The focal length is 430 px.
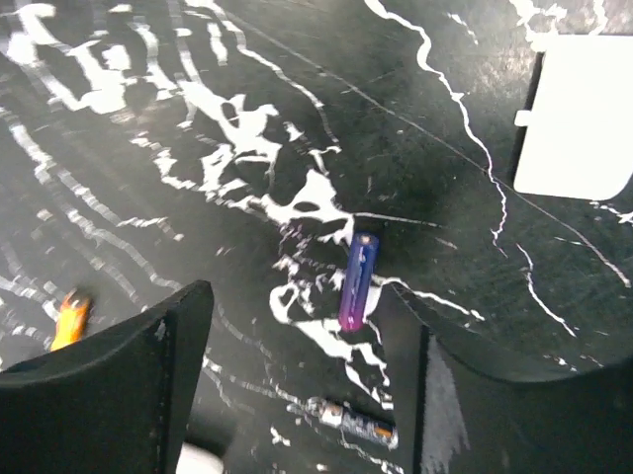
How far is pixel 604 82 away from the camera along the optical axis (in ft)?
0.418

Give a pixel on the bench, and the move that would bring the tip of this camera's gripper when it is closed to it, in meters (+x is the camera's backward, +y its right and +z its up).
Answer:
[193,118], offset (-0.002, -0.035, 0.061)

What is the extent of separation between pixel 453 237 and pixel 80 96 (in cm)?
14.5

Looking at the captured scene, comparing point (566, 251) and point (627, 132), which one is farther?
point (566, 251)

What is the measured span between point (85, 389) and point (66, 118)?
0.408ft

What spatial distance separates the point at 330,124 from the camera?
0.481 feet

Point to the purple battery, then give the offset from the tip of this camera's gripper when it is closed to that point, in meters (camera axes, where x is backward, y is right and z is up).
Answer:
[358, 281], offset (-0.021, 0.025, 0.001)

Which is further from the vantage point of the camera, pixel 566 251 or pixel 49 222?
pixel 49 222

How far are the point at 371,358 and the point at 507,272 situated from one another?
0.073 metres

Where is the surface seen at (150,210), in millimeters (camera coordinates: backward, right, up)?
(-173, -67, 11)

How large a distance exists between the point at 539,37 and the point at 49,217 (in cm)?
19.4

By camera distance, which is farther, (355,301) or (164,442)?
(355,301)

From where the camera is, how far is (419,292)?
178 millimetres

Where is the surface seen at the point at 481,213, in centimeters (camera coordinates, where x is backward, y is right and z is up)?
(-15.6, 6.0, 0.8)

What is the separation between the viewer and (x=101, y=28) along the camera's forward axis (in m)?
0.139

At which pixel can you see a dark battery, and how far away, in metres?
(356, 424), 0.214 metres

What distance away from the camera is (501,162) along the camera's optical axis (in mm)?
146

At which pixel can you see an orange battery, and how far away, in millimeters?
(70, 322), 200 millimeters

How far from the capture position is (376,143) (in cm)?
14.8

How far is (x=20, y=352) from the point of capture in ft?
0.751

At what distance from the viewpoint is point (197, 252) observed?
181 mm
